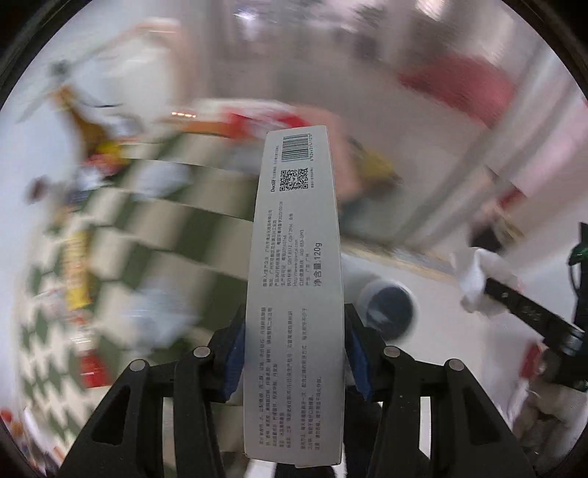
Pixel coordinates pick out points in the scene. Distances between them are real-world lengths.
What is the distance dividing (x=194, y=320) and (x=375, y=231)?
0.911m

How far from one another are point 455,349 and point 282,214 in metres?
1.364

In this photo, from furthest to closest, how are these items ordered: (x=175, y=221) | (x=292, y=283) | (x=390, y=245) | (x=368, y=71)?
1. (x=390, y=245)
2. (x=368, y=71)
3. (x=175, y=221)
4. (x=292, y=283)

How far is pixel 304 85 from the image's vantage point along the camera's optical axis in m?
0.460

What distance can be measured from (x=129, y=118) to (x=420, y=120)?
2.182 feet

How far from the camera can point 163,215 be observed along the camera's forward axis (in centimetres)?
31.4

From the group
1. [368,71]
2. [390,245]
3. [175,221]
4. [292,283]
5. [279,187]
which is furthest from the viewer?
[390,245]

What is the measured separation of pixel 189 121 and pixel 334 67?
347 mm

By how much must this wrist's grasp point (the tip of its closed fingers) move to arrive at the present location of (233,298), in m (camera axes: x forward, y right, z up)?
(0.141, -0.078, -0.026)

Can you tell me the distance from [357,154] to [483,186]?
0.463 meters

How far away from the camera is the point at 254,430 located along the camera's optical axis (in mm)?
80

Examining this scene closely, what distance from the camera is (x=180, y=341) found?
0.247 m

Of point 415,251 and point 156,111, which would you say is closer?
point 156,111

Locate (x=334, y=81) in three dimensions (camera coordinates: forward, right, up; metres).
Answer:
(0.426, 0.092, 0.402)

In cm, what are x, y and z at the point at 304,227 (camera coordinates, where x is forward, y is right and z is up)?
(11.8, 0.5, 1.2)

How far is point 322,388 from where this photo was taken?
3.36 inches

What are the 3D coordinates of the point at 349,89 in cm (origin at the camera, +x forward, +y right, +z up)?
(43.3, 12.9, 38.6)

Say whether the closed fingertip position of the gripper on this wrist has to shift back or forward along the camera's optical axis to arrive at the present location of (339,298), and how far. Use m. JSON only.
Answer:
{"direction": "back", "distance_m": 0.030}

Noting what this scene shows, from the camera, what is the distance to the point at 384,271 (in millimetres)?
1112

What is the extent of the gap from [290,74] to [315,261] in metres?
0.547

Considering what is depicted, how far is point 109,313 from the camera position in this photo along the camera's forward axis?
0.829ft

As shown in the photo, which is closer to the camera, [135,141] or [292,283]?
[292,283]

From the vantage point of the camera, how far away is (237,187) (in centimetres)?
33.1

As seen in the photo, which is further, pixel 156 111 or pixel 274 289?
pixel 156 111

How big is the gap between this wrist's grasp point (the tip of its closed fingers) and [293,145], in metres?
0.111

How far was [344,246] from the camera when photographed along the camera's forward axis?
1154mm

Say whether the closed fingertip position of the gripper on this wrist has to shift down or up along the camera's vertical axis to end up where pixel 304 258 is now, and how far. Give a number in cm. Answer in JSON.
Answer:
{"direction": "up", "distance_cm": 3.0}
